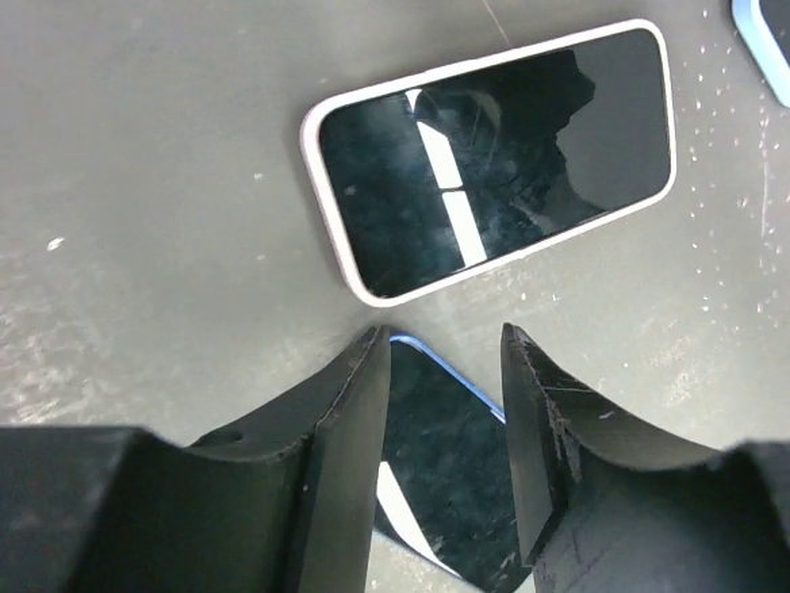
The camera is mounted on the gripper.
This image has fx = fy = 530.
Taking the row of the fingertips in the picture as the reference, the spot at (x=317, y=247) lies above it.
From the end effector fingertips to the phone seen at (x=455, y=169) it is 0.072 m.
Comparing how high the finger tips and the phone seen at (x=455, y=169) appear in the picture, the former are lower.
